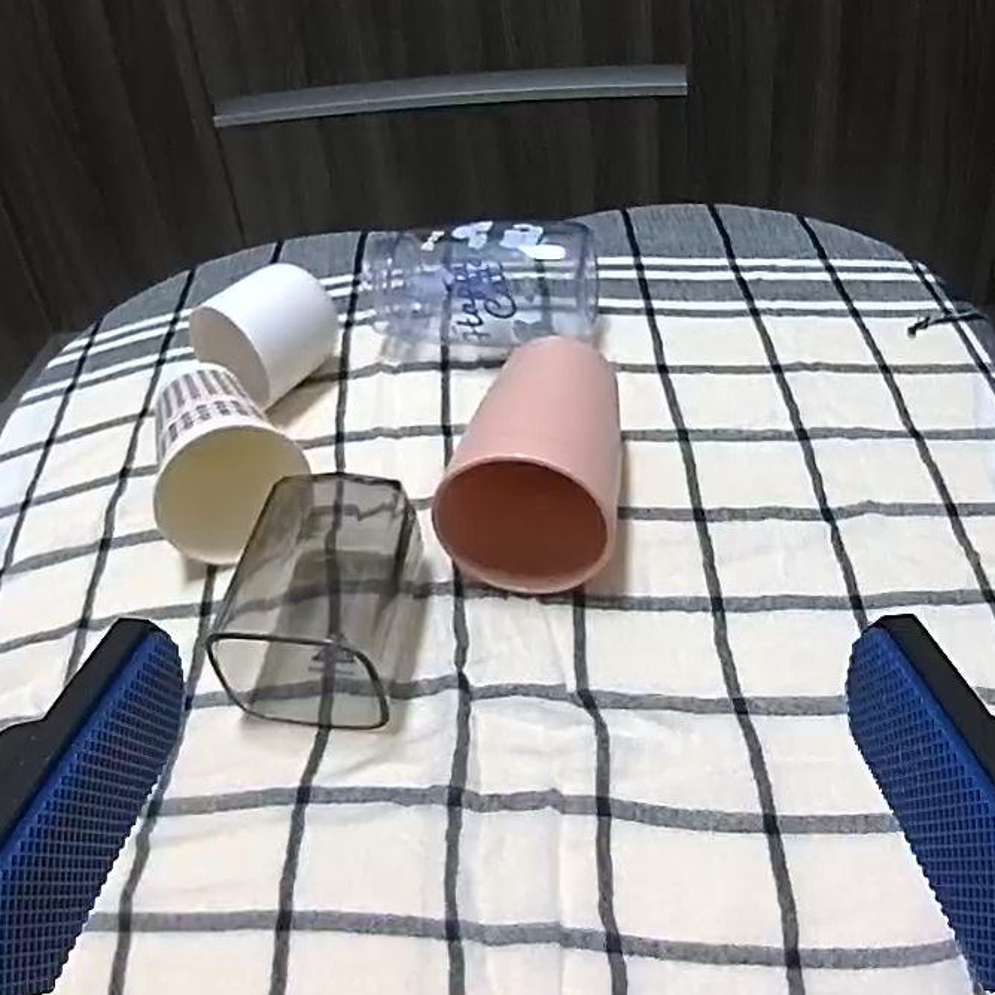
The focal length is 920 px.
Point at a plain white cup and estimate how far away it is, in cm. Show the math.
Pixel: (273, 325)
Endpoints: (234, 285), (300, 380)
Apparent span = sqrt((300 - 234)**2 + (380 - 285)**2) = 116 px
Actual span ~ 6.4 cm
Depth = focal length * actual span / apparent span = 920 * 6.4 / 116 = 50.8 cm
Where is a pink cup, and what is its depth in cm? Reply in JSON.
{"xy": [520, 432], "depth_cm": 36.6}
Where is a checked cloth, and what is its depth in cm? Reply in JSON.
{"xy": [578, 970], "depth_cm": 25.4}
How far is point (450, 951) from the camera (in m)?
0.26
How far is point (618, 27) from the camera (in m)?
1.00
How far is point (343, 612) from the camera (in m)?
0.32
